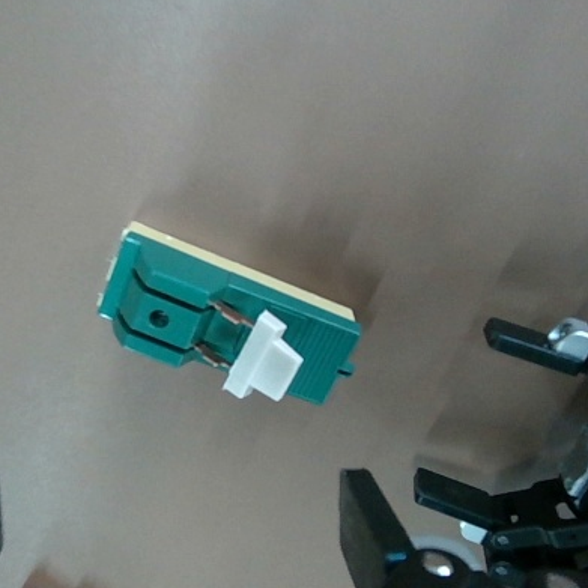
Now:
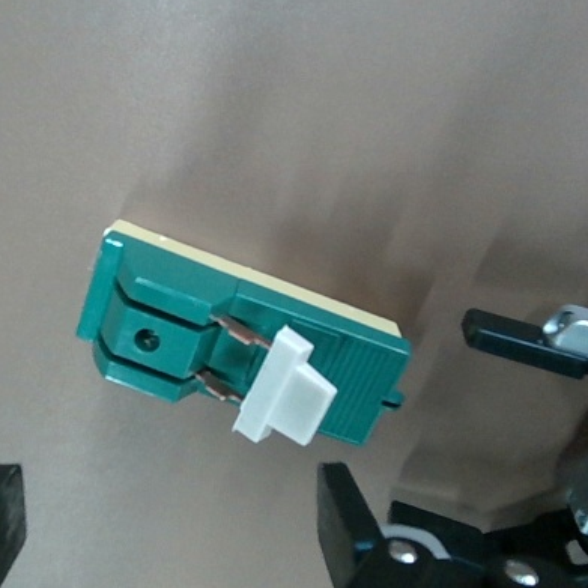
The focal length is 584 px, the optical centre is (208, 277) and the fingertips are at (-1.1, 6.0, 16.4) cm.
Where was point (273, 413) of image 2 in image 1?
[254, 377]
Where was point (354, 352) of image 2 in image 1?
[317, 331]
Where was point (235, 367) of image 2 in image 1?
[225, 341]
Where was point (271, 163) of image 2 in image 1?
[258, 181]
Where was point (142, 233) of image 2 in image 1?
[153, 234]
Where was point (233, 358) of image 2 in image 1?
[224, 334]
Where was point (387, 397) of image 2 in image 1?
[342, 367]
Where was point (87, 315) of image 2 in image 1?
[108, 297]
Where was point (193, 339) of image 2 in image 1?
[194, 318]
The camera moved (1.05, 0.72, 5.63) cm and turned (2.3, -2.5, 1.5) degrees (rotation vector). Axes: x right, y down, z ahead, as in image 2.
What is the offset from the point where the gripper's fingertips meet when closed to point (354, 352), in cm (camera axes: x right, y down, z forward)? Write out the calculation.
Match in image 1: (317, 331)
Lens distortion: small
Without the rotation = (317, 331) rotated by (-2.3, 2.5, -1.5) degrees = (346, 352)
Shift in x = 346 - 354 = -8 px, too small to triangulate
Estimated depth: about 20.4 cm
Right of the camera = (x - centre x) * depth / focal length = (354 - 208) * 20.4 / 584 = 5.1 cm
Down from the camera = (y - centre y) * depth / focal length = (352 - 277) * 20.4 / 584 = 2.6 cm
Offset = (right, down, depth) - fingertips = (5.1, 2.6, 20.4) - (-1.1, 6.0, 16.4) = (6.2, -3.4, 4.0) cm
Between the fingers? no
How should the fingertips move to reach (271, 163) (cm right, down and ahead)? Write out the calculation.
Match in image 1: (258, 181)
Lens distortion: small
Without the rotation = (258, 181) rotated by (-2.3, 2.5, -1.5) degrees = (281, 203)
Shift in y = 203 - 163 = 40 px
Pixels from centre = 203 - 277 = -74 px
Depth = (focal length * move down - pixels from centre * move ahead) / shift = (584 * 0.72 - (-74) * 5.63) / 40 = (420.48 - (-416.62)) / 40 = 837.1 / 40 = 20.9 cm
Right of the camera = (x - centre x) * depth / focal length = (271 - 208) * 20.9 / 584 = 2.3 cm
Down from the camera = (y - centre y) * depth / focal length = (163 - 277) * 20.9 / 584 = -4.1 cm
Offset = (right, down, depth) - fingertips = (2.3, -4.1, 20.9) - (-1.1, 6.0, 16.4) = (3.4, -10.1, 4.5) cm
Between the fingers? no
